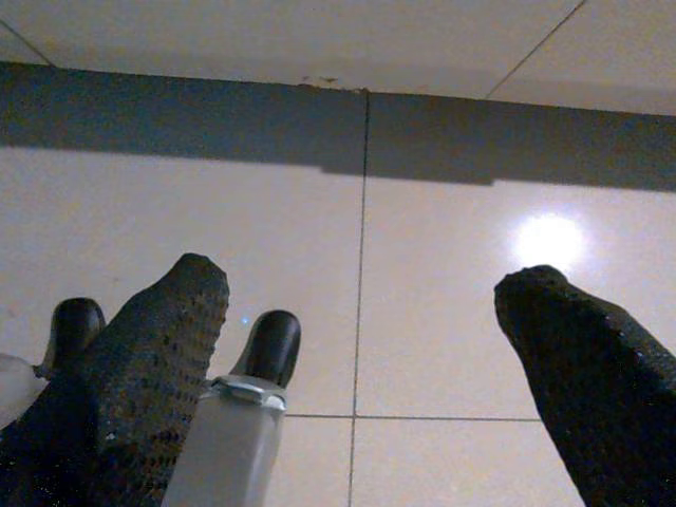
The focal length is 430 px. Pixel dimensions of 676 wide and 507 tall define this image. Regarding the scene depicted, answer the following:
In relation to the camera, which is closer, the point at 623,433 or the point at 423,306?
the point at 623,433

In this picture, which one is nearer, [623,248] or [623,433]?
[623,433]

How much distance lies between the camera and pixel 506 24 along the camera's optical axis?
1.375 feet

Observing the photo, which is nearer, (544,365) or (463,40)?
(544,365)

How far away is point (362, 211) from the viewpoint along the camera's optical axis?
0.641 m

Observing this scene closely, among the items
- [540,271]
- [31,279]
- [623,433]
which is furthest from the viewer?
[31,279]

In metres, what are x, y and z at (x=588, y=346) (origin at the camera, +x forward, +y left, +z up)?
(0.071, -0.042, -0.017)

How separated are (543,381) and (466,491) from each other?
0.629m

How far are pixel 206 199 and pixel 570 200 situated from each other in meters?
0.566

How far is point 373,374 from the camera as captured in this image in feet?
2.027

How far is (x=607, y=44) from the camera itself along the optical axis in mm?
445

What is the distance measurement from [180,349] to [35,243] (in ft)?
2.170

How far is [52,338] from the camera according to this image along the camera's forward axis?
1.694ft

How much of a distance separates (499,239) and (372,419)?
331mm

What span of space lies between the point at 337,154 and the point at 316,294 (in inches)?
8.40

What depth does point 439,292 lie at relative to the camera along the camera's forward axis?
2.087ft

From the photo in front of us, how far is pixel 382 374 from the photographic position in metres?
0.619

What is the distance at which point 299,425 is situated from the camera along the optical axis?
60.6 centimetres

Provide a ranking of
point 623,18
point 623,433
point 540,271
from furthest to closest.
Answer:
point 623,18 > point 540,271 > point 623,433

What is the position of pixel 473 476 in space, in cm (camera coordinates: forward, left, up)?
(60.5, -19.6, -33.1)

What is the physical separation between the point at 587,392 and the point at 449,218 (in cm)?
59.5

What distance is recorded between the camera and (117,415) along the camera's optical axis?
0.057 m

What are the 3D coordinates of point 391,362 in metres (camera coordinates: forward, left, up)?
(0.621, -0.079, -0.169)
